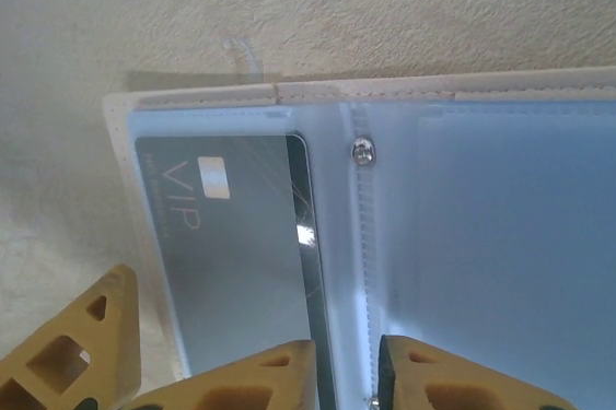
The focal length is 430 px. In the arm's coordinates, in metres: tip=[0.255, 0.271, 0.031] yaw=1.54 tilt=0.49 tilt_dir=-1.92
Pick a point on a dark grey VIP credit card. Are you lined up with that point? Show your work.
Dark grey VIP credit card: at (230, 198)
Going straight down, the gripper lands at: (384, 314)
Error right in the image: about -0.040 m
Error up in the image: about 0.028 m
Image right, in the arm's axes = (cos(yaw), sin(yaw)) = (cos(1.54), sin(1.54)) = (0.031, 1.000)
Image up, in the arm's axes = (-sin(yaw), cos(yaw)) = (-1.000, 0.031)
Move = error right * image right + error up * image up = -0.040 * (0.031, 1.000) + 0.028 * (-1.000, 0.031) = (-0.029, -0.039) m
New position = tip + move = (0.255, 0.271) + (-0.029, -0.039) = (0.226, 0.232) m
Length of the move = sqrt((-0.029)^2 + (-0.039)^2) = 0.049 m
Lined up (within 0.02 m)? 0.049 >= 0.02, so no
